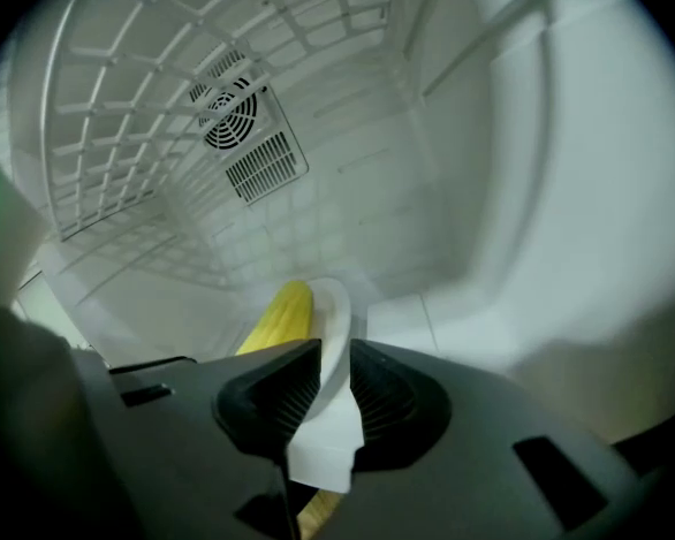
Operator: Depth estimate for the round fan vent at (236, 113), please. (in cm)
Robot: 12.1 centimetres from the camera.
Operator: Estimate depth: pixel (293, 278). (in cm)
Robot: 24.2 centimetres from the camera.
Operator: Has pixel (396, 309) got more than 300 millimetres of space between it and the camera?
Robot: No.
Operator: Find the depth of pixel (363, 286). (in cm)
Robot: 21.4 centimetres from the camera.
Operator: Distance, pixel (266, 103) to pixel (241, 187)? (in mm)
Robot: ~99 millimetres
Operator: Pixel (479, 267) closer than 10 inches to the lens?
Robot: Yes.
